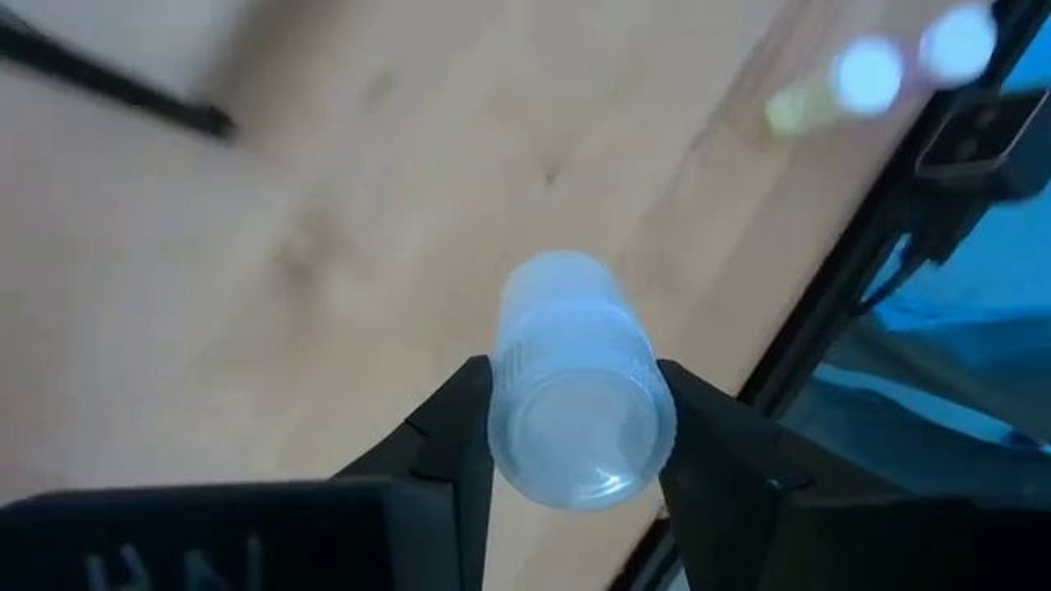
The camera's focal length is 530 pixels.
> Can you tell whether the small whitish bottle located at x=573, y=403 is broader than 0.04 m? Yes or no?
no
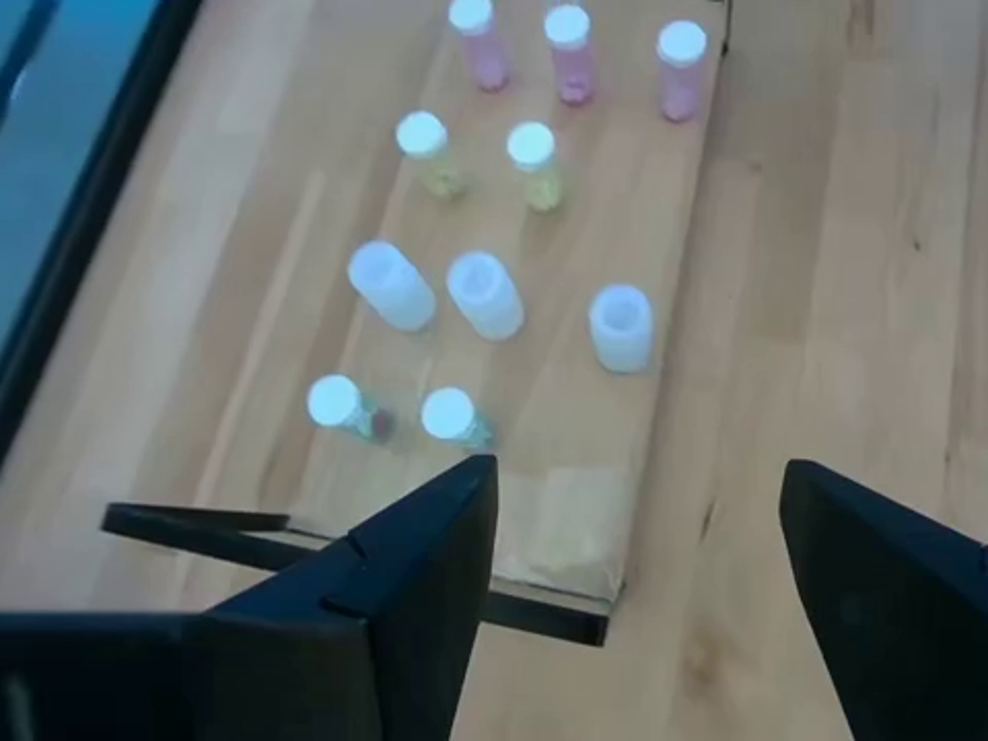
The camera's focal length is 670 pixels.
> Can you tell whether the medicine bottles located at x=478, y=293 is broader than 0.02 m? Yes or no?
yes
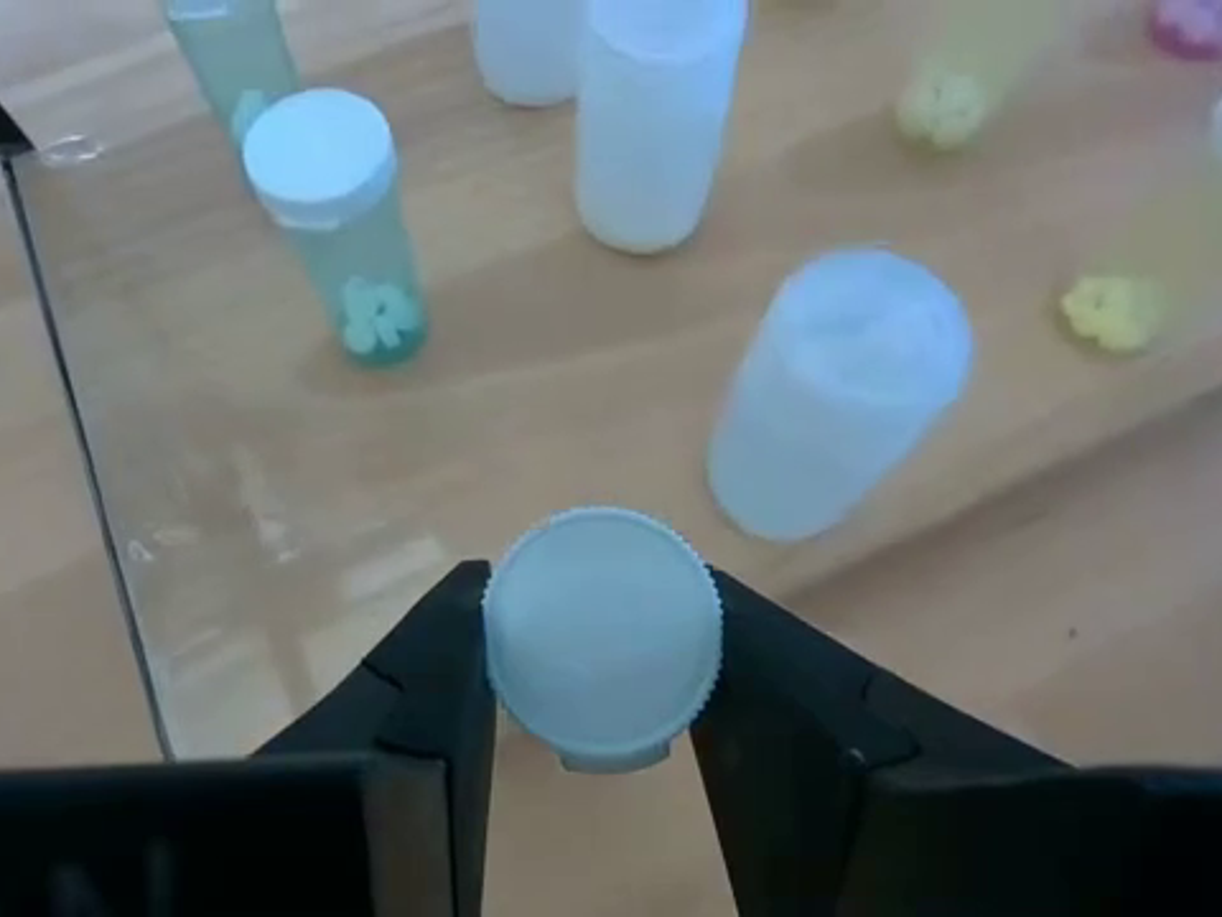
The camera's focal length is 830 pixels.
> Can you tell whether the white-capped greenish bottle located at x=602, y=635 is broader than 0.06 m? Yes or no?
no
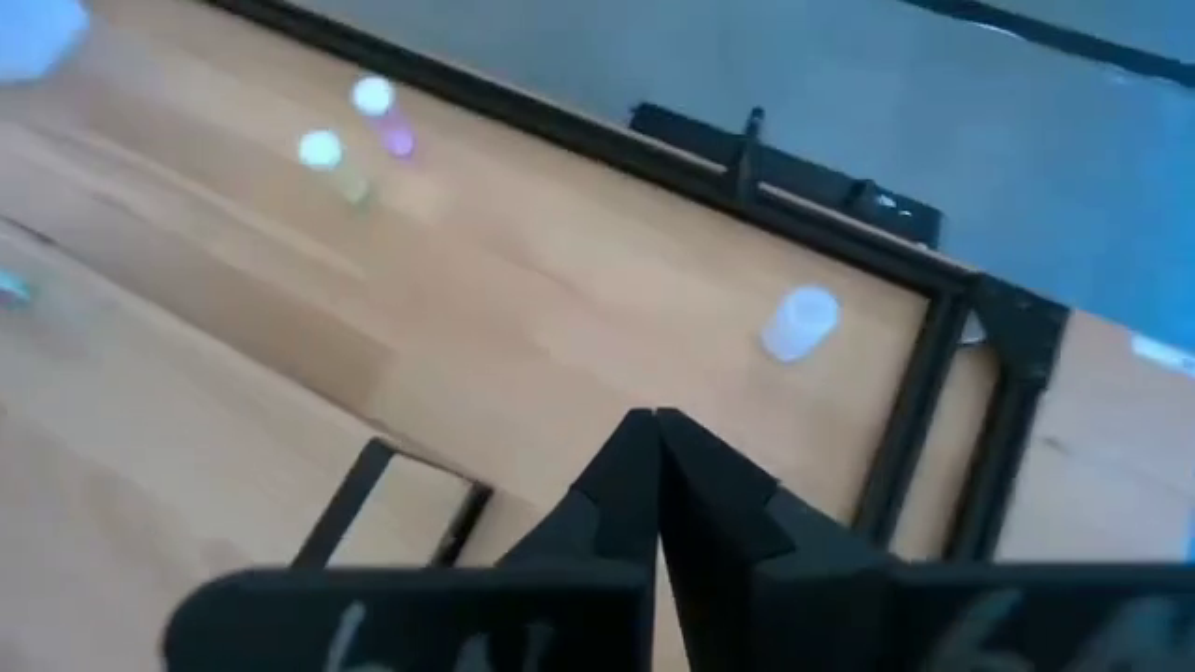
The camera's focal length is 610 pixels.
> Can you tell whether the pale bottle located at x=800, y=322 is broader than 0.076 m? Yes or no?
no
